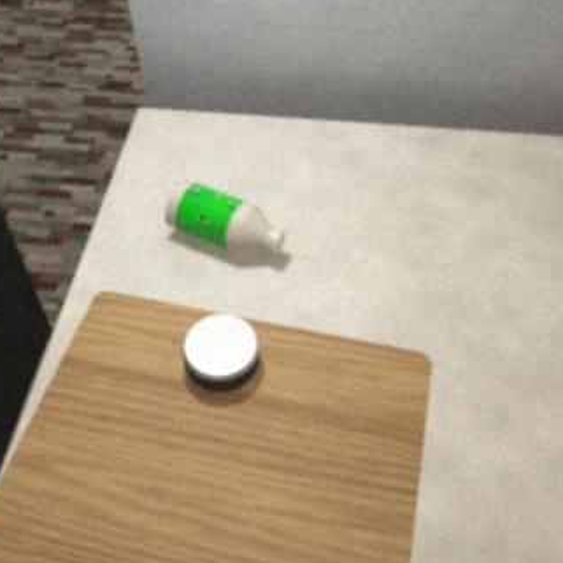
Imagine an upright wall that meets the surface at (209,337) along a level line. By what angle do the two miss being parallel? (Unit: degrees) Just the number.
90

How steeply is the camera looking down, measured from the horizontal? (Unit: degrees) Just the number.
52

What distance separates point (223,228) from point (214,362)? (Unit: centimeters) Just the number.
17.9

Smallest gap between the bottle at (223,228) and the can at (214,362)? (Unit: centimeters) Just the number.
9.8

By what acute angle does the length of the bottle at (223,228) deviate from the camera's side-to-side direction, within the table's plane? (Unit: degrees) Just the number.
27

